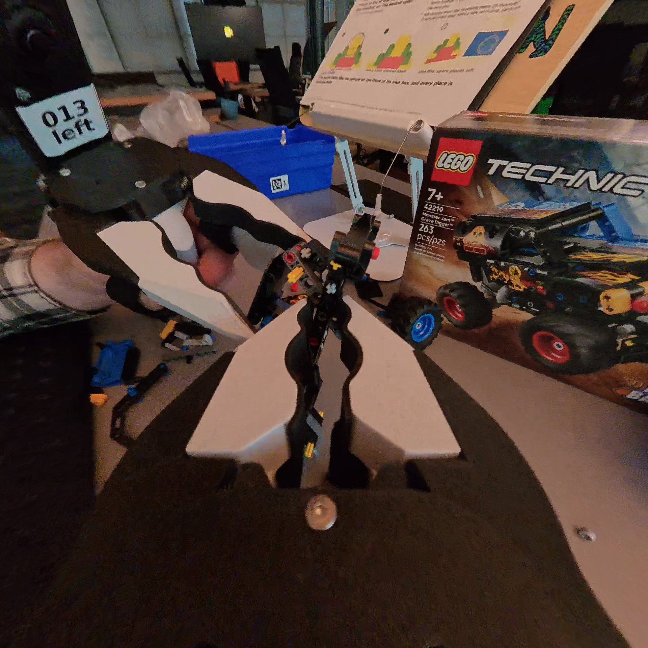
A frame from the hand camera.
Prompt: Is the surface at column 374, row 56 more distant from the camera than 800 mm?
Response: No.

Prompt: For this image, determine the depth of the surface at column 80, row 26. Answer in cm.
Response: 445.7 cm.

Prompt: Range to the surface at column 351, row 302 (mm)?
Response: 122 mm.

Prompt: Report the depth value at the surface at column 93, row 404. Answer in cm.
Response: 25.1 cm.

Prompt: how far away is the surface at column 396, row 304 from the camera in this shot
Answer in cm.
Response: 32.2 cm.

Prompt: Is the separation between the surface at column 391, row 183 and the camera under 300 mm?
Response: No.

